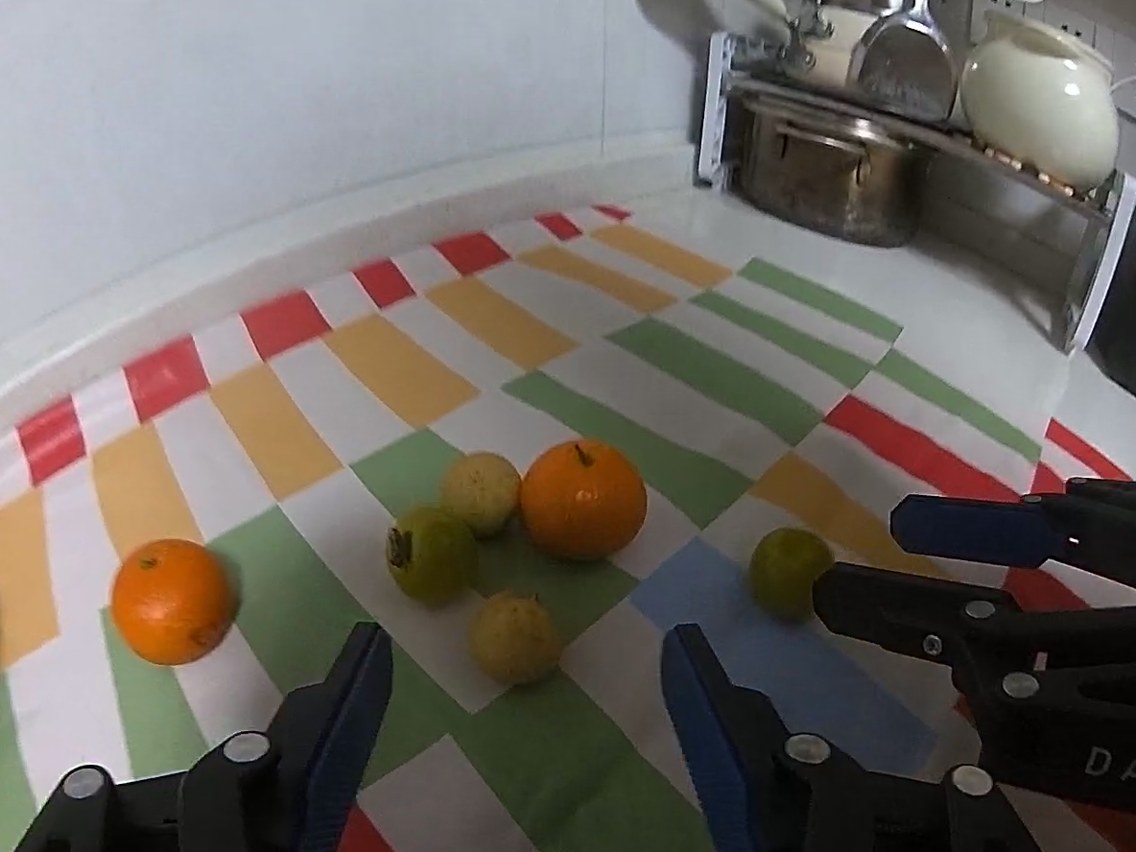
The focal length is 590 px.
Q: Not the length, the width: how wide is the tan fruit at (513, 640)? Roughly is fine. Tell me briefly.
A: It measures about 2 cm.
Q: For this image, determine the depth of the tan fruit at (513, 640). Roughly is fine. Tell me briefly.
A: It's about 15 cm away.
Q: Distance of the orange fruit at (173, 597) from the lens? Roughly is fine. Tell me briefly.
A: Maybe 15 cm.
